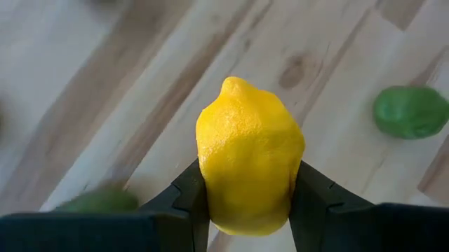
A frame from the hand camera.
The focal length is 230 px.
the yellow lemon at [249, 154] vs the point at [268, 17] nearer: The yellow lemon at [249, 154]
farther-by the point at [404, 142] vs the point at [84, 205]: 6.0 centimetres
the point at [281, 118] observed depth: 7.9 centimetres
the point at [354, 75] distance from lens: 21.0 centimetres
